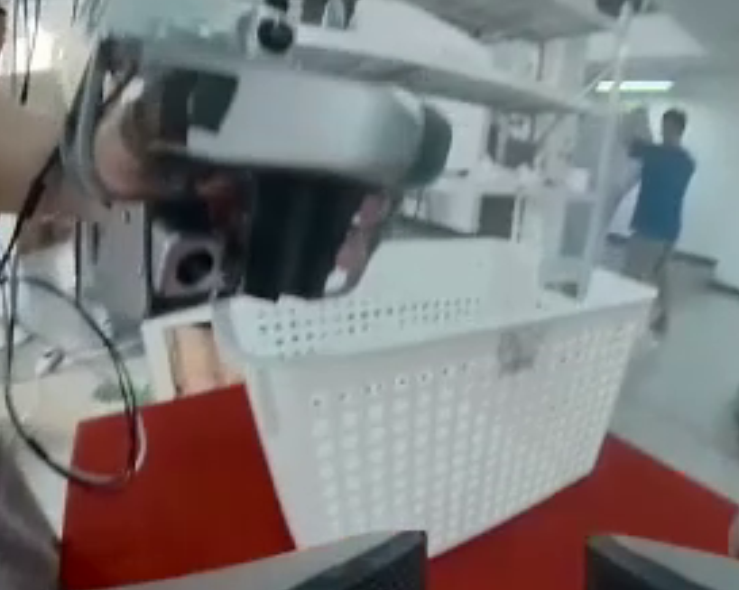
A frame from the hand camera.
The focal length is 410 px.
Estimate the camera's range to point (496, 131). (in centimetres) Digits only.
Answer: 439.6
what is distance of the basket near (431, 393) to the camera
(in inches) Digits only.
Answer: 10.0
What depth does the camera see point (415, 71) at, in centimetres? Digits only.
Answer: 157.9
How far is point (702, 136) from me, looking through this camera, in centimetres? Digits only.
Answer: 415.8
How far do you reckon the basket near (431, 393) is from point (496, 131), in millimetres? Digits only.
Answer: 4788
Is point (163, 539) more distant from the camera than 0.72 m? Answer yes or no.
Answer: no
